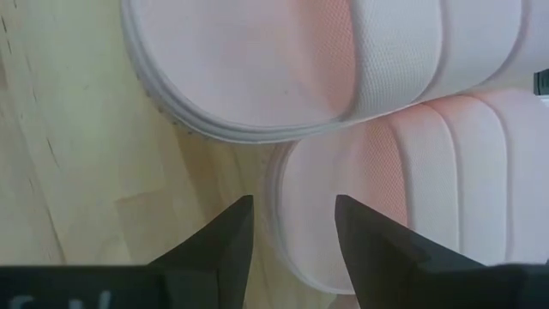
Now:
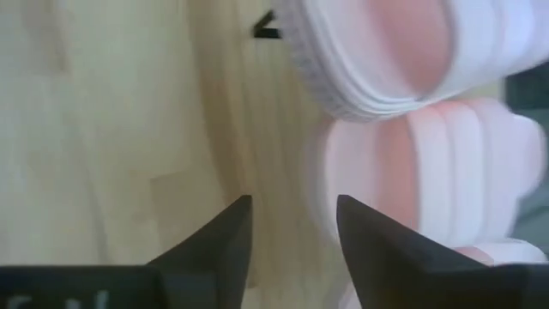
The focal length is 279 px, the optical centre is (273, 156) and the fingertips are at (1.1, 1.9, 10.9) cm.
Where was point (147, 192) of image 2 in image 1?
[115, 215]
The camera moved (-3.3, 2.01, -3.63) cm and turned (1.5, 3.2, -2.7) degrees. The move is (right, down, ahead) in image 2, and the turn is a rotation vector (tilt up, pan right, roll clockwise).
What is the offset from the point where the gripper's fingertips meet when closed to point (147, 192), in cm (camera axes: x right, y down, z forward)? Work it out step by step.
In image 1: (115, 215)
Lens distortion: small
Corrected for the turn = (115, 215) rotated by (-1.5, -3.2, 2.7) degrees = (90, 217)
Disparity in x = 90 − 147 = -57 px
Pixels from centre = 90 − 273 = -183 px
Depth = (focal length × move right − pixels from centre × move ahead) / disparity = (279 × (-3.3) − (-183) × (-3.63)) / (-57) = (-920.7 − 664.29) / (-57) = -1584.99 / (-57) = 27.8 cm
Right of the camera ≈ -12.6 cm
Down from the camera ≈ 3.7 cm
Offset = (right, down, depth) − fingertips = (-12.6, 3.7, 27.8) − (1.1, 1.9, 10.9) = (-13.7, 1.8, 16.9) cm
Between the fingers? no
